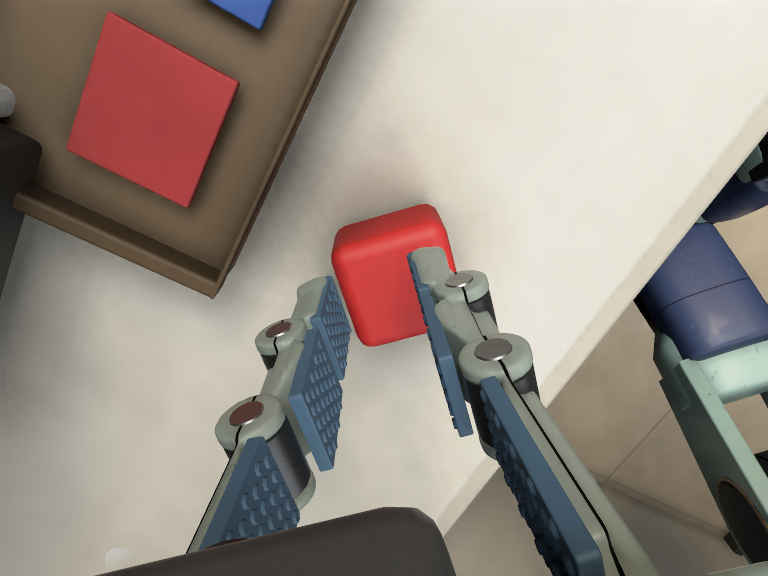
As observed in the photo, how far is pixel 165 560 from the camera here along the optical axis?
0.034 metres

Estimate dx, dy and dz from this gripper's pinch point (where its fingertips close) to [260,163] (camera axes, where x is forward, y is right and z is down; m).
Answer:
(0.041, -0.049, -0.062)

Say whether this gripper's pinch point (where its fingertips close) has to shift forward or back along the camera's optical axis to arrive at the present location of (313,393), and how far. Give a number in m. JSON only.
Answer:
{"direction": "back", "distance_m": 0.044}

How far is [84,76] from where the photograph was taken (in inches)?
7.83

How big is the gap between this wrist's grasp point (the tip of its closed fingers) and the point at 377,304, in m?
0.046

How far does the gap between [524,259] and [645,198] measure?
6.2 centimetres

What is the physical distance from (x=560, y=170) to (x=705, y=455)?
15.50 inches

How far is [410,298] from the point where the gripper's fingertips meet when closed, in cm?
4.8

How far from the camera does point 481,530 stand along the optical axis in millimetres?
947

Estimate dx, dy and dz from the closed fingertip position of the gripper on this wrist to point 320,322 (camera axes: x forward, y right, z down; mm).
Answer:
(-14, -18, 0)

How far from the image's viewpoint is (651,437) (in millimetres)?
1288

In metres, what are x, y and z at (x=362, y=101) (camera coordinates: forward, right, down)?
(0.224, -0.009, -0.081)

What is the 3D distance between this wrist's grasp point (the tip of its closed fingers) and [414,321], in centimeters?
5.2

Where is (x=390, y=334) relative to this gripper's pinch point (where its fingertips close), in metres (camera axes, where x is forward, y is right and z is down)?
(0.052, 0.004, 0.010)

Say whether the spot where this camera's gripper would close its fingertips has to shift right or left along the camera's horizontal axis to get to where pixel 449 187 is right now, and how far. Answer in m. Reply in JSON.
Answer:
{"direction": "right", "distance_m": 0.032}

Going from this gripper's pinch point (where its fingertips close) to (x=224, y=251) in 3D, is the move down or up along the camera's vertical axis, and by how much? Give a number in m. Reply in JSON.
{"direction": "up", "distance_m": 0.026}

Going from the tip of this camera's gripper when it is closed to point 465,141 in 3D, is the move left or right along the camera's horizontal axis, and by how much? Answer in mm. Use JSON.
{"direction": "right", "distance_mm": 38}

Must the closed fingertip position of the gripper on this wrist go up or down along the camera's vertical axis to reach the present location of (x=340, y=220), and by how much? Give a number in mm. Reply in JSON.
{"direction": "up", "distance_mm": 42}

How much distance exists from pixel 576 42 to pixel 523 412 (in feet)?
0.604

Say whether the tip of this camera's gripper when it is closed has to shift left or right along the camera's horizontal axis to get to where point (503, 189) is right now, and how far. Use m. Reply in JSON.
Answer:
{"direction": "right", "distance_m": 0.057}
